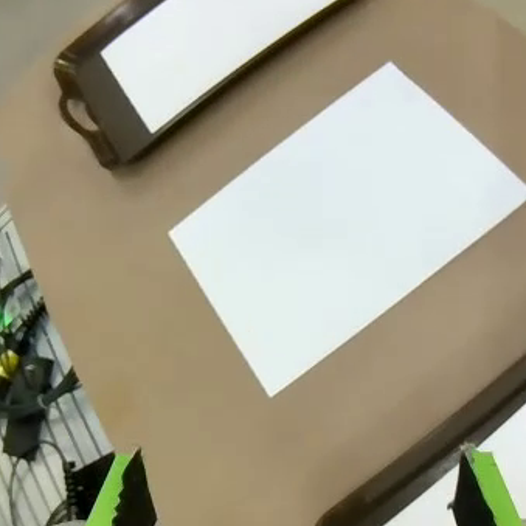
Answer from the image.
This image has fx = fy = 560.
(1) What is the distance between the camera and the paper at x=340, y=221?
A: 1.11 m
B: 0.52 m
C: 0.24 m
Solution: B
(2) What's the overall length of the paper at x=340, y=221?
A: 0.15 m
B: 0.29 m
Solution: B
